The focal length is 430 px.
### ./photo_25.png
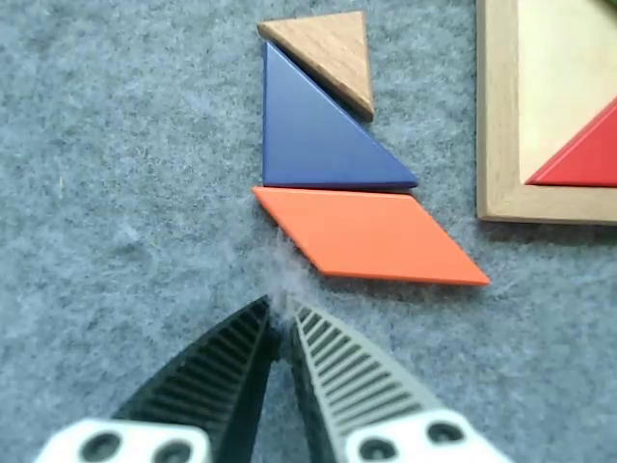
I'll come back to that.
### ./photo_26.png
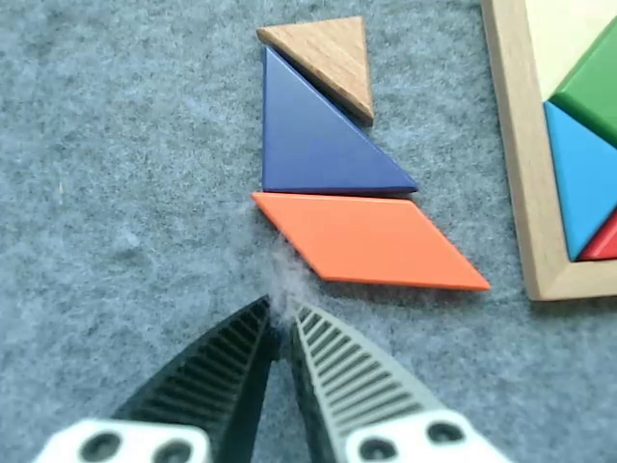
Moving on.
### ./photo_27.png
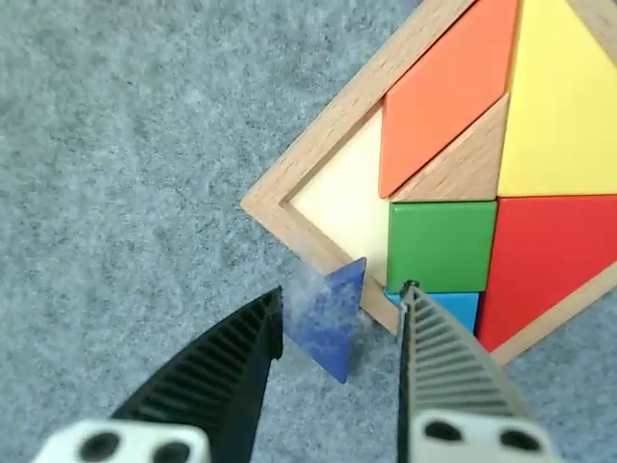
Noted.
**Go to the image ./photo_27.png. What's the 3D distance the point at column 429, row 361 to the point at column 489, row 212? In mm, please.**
70 mm.

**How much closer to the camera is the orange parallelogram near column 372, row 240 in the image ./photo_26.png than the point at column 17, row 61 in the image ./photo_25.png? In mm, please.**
23 mm.

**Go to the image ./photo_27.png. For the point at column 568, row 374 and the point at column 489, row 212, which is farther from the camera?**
The point at column 568, row 374.

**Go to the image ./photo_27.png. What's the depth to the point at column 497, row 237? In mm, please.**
148 mm.

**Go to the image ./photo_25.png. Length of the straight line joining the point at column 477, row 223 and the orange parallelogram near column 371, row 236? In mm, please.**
35 mm.

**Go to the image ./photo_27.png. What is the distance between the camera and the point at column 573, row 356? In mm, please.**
178 mm.

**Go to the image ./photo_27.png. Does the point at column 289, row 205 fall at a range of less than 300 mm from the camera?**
Yes.

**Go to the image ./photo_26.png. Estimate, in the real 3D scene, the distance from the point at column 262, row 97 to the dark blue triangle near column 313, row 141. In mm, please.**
21 mm.

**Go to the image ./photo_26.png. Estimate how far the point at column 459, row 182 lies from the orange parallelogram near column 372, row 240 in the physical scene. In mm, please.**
35 mm.

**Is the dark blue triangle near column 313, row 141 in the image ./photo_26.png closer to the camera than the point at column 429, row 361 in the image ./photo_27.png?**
No.

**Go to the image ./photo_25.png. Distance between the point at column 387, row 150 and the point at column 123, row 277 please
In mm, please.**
90 mm.

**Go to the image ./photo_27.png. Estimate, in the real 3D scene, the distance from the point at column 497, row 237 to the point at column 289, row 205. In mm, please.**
72 mm.

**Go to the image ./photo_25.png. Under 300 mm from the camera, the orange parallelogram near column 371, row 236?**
Yes.

